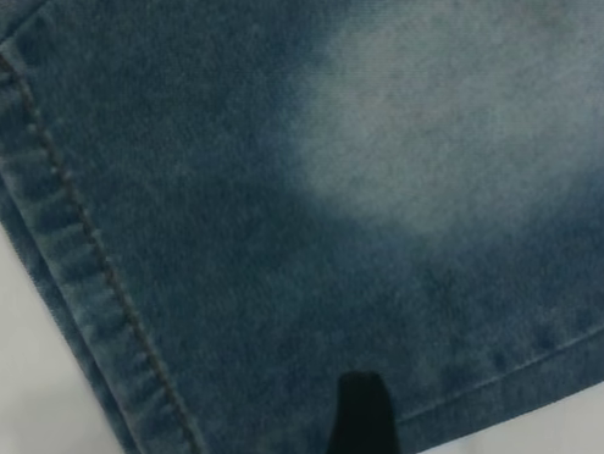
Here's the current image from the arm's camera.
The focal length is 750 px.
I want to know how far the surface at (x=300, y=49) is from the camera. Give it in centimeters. around 21cm
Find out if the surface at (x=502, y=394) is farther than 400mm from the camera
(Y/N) N
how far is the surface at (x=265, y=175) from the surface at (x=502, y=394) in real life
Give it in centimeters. around 10cm
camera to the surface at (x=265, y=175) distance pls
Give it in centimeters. around 21cm
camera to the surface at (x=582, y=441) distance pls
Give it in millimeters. around 242mm
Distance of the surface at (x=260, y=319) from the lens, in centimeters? around 21cm
